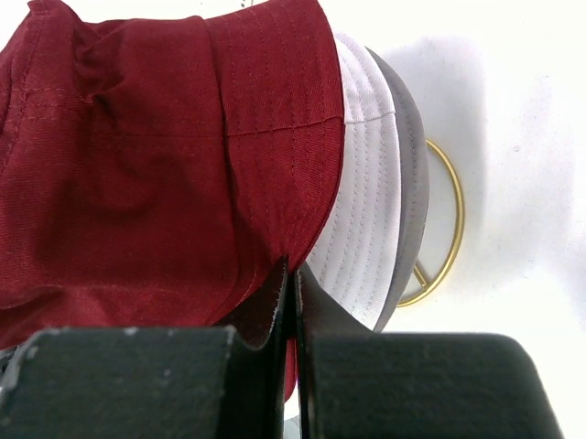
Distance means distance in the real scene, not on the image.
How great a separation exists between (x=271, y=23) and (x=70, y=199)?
4.32 inches

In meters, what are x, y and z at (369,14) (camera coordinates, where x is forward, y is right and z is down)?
(0.335, 0.068, -0.197)

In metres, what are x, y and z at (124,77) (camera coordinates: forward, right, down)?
(0.147, -0.071, -0.060)

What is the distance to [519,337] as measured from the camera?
0.205 metres

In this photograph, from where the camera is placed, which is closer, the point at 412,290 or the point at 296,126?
the point at 296,126

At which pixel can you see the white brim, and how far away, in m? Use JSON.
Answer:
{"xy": [366, 183], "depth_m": 0.154}

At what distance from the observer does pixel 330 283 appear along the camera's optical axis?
16.2cm

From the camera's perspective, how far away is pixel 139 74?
148mm

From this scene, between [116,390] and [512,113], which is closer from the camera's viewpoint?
[116,390]

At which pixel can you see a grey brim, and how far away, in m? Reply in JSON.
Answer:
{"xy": [414, 183], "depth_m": 0.155}

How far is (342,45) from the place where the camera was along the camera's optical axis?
160 millimetres

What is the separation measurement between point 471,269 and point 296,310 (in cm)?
18.3

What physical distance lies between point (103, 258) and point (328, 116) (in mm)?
105

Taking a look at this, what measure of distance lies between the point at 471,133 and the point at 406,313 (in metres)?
0.139

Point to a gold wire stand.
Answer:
[461,203]

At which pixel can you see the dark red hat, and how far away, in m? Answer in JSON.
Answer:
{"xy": [175, 137], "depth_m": 0.151}

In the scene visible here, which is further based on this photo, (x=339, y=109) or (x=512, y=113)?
(x=512, y=113)

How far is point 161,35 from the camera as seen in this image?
15.5 cm

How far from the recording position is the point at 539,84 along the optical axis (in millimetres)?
204

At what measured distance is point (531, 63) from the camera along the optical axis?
8.20 inches

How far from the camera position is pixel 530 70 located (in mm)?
209
